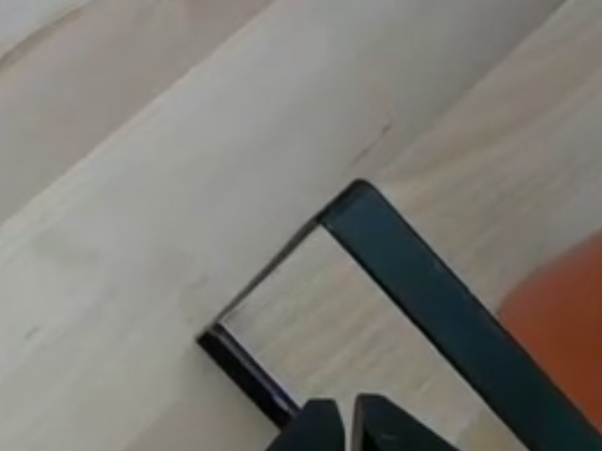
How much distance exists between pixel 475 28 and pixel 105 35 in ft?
0.554

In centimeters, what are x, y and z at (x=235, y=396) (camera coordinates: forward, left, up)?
(28.8, 2.6, -6.7)

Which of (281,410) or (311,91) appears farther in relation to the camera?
(311,91)

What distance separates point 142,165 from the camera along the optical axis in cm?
30.4

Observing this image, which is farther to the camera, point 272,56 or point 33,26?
point 272,56

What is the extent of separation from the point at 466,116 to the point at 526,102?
0.091ft

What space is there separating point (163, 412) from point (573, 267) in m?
0.157

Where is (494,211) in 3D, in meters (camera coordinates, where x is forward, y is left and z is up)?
(0.291, -0.073, 0.005)

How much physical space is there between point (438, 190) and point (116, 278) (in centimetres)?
12.8

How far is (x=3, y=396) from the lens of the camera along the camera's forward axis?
10.51 inches

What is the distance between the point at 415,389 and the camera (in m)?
0.259

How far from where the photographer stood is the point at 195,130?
12.36 inches

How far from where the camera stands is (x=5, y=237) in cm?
28.2

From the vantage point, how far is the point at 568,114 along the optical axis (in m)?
0.311

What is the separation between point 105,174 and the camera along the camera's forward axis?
29.9cm

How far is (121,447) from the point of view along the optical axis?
273 mm

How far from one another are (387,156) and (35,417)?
0.595 ft

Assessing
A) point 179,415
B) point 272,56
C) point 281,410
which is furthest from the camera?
point 272,56

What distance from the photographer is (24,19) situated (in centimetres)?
30.7

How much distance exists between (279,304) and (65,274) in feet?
0.290

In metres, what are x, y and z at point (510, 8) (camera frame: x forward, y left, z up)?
(0.371, -0.098, 0.101)

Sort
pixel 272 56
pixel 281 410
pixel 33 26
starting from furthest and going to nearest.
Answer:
1. pixel 272 56
2. pixel 33 26
3. pixel 281 410
